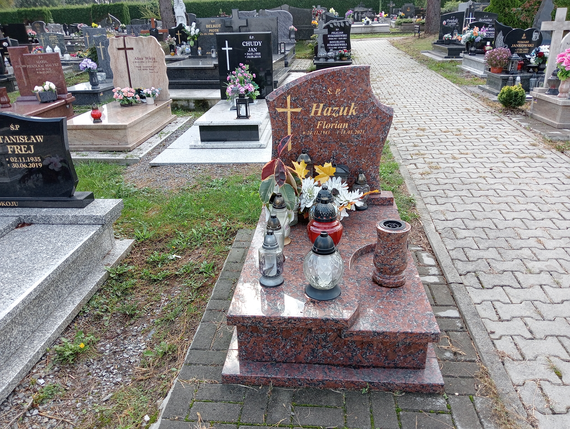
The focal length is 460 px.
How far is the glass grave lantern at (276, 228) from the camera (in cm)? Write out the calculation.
Edges: (272, 214), (281, 248)
Real size ≈ 17.1 cm
Size in pixels = √((281 - 272)² + (248 - 214)²) = 35 px
Distance from the camera = focal length · real size / size in pixels = 460 · 17.1 / 35 = 224.7 cm
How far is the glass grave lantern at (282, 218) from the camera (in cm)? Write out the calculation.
Edges: (274, 199), (290, 241)
Real size ≈ 23.1 cm
Size in pixels = √((290 - 274)² + (241 - 199)²) = 45 px
Distance from the camera = focal length · real size / size in pixels = 460 · 23.1 / 45 = 236.1 cm
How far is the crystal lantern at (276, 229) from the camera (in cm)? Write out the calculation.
Edges: (269, 217), (283, 247)
Real size ≈ 16.0 cm
Size in pixels = √((283 - 269)² + (247 - 217)²) = 33 px
Distance from the camera = focal length · real size / size in pixels = 460 · 16.0 / 33 = 223.0 cm
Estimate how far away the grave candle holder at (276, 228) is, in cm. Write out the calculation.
Edges: (268, 218), (282, 248)
Real size ≈ 15.8 cm
Size in pixels = √((282 - 268)² + (248 - 218)²) = 33 px
Distance from the camera = focal length · real size / size in pixels = 460 · 15.8 / 33 = 220.2 cm
